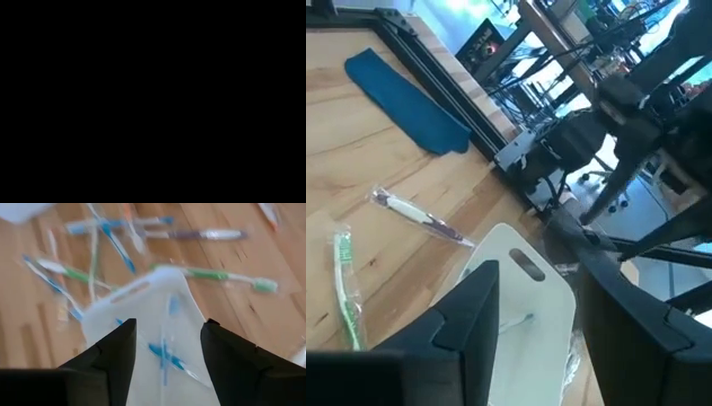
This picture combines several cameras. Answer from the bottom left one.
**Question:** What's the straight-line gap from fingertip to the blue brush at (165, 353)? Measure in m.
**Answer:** 0.199m in a straight line.

